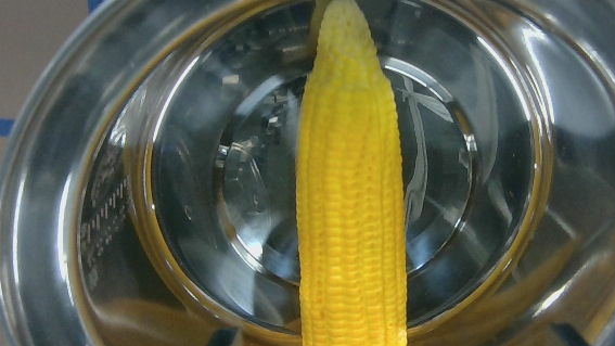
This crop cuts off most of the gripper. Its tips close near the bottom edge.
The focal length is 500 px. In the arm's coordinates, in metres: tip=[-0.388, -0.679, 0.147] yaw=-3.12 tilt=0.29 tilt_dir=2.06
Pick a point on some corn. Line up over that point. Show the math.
Corn: pixel (350, 210)
Going straight down, the gripper lands at: (362, 251)
Offset right in the picture: about -0.005 m
Offset up in the picture: about 0.019 m
Picture right, in the arm's axes = (cos(yaw), sin(yaw)) = (cos(-3.12), sin(-3.12)) = (-1.000, -0.022)
Picture up, in the arm's axes = (-sin(yaw), cos(yaw)) = (0.022, -1.000)
Move = offset right * picture right + offset up * picture up = -0.005 * (-1.000, -0.022) + 0.019 * (0.022, -1.000) = (0.005, -0.019) m
Goal = tip + move = (-0.388, -0.679) + (0.005, -0.019) = (-0.383, -0.698) m
Length of the move = sqrt(0.005^2 + (-0.019)^2) = 0.01965 m
Already lined up (within 0.02 m)? 0.01965 < 0.02, so yes
